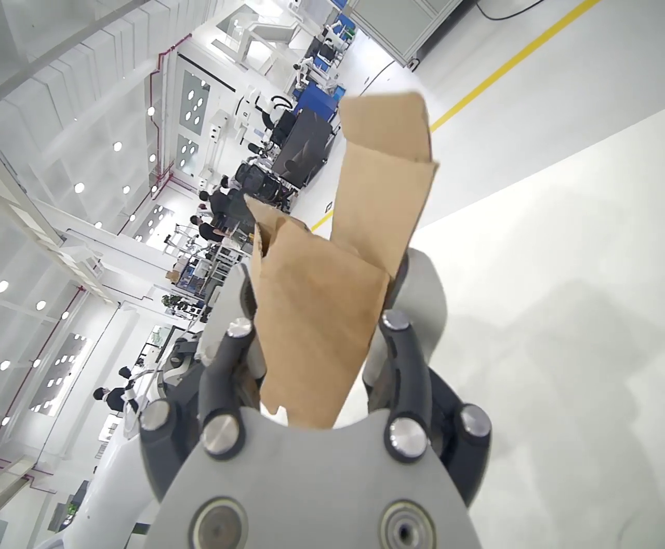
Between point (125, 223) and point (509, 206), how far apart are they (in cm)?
802.0

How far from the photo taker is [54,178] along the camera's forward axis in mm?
3960

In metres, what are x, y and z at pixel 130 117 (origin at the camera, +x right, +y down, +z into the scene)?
(-3.965, -2.968, 4.912)

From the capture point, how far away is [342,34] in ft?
15.29

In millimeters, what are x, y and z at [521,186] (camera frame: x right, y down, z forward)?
(218, -81, 255)

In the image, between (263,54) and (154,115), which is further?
(154,115)

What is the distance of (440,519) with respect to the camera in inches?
1.64

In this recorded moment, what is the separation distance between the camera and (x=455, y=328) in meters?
0.26

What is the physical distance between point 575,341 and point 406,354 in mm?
196

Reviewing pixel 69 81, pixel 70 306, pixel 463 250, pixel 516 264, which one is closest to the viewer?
pixel 516 264

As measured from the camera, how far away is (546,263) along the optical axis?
0.676ft

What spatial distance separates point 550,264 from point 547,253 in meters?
0.01

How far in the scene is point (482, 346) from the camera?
227mm

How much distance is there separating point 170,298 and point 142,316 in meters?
1.26

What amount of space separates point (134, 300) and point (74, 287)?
158.5 cm

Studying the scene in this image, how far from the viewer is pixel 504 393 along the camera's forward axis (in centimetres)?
19.5

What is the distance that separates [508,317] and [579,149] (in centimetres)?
98.5

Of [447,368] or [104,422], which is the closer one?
[447,368]

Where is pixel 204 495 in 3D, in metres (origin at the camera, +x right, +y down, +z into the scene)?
(-0.024, 0.048, 0.047)

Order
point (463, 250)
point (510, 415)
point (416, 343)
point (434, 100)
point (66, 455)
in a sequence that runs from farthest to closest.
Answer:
point (66, 455) → point (434, 100) → point (463, 250) → point (510, 415) → point (416, 343)

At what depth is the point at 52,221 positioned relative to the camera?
4.24 metres

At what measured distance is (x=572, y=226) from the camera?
0.649 ft

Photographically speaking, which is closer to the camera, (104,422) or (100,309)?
(104,422)
